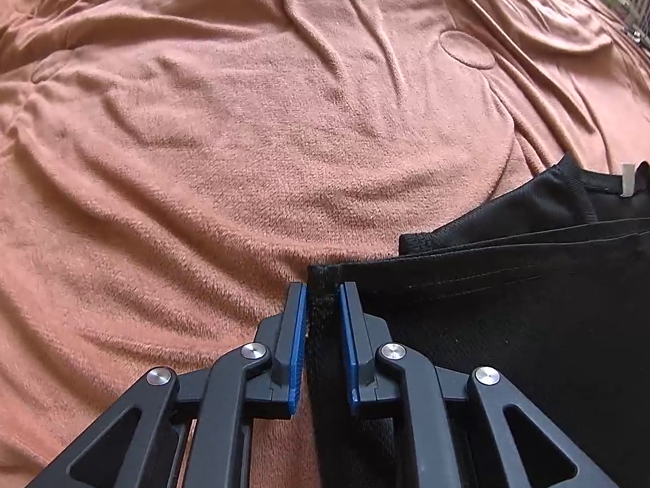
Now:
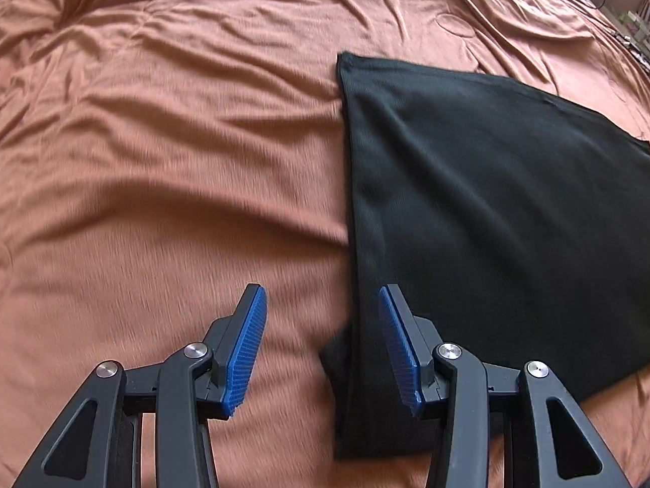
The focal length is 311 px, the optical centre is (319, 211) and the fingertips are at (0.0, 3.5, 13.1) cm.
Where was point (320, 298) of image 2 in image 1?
out of view
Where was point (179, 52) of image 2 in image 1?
[45, 169]
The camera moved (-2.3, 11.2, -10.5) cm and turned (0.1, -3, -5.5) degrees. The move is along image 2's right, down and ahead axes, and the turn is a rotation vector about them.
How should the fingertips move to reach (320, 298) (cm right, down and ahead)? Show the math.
Match in image 1: out of view, so can't triangulate
Depth ≈ 15.9 cm
Right of the camera ≈ 0.1 cm
Down from the camera ≈ 4.6 cm
Offset = (right, down, depth) − fingertips = (0.1, 4.6, 15.9) − (0.0, 3.5, 13.1) = (0.1, 1.1, 2.8) cm
Between the fingers? no
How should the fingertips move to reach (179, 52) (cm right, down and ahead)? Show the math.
Match in image 1: (45, 169)
Lens distortion: too large to triangulate
Depth ≈ 24.5 cm
Right of the camera ≈ -13.3 cm
Down from the camera ≈ -15.1 cm
Offset = (right, down, depth) − fingertips = (-13.3, -15.1, 24.5) − (0.0, 3.5, 13.1) = (-13.3, -18.6, 11.4) cm
Between the fingers? no
